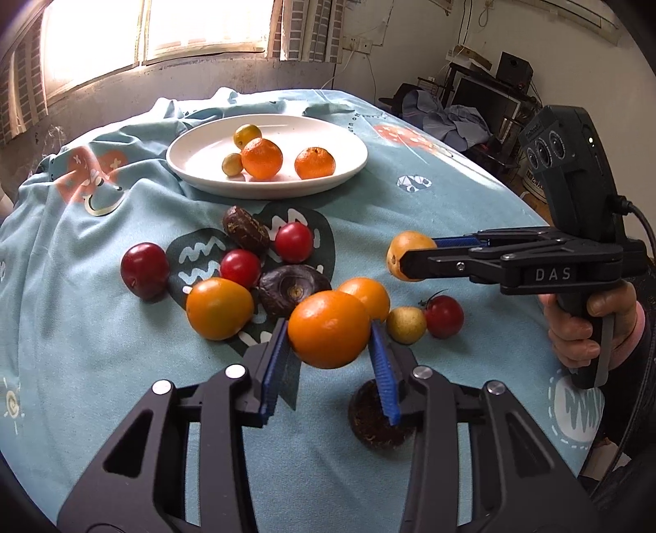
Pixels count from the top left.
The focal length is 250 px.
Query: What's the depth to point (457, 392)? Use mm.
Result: 68 mm.
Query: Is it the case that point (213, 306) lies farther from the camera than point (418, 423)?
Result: Yes.
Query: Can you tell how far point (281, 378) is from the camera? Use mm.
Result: 88 mm.
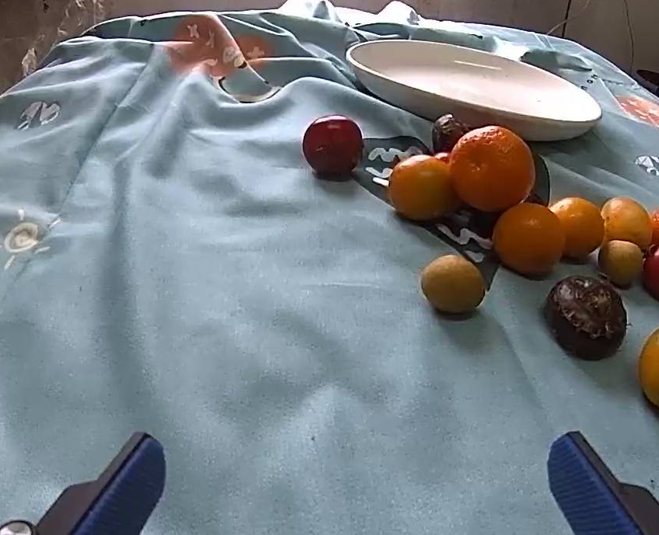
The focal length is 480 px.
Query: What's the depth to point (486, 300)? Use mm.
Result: 221 mm.
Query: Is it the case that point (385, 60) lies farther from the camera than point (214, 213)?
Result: Yes.
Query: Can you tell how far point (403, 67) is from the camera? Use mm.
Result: 494 mm.
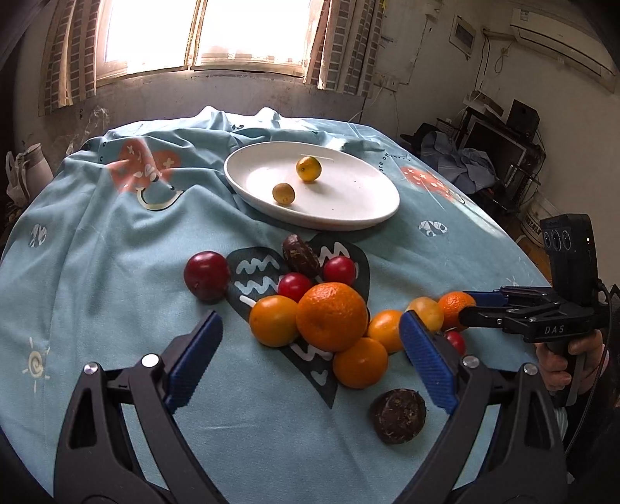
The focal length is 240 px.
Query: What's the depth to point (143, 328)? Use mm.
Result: 144 mm.
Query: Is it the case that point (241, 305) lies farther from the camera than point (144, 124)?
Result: No.
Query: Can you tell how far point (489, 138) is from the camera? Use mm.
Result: 1089 mm.
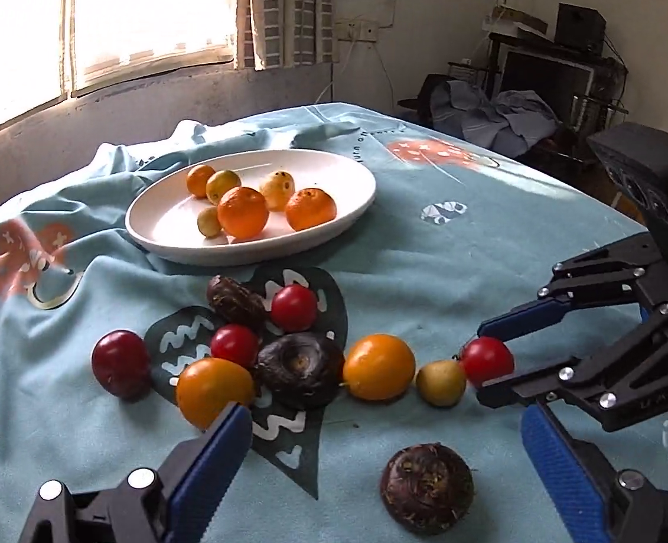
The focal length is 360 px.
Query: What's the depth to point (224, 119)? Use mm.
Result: 1119 mm.
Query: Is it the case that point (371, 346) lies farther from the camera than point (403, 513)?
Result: Yes.
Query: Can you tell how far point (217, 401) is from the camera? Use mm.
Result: 164 mm.
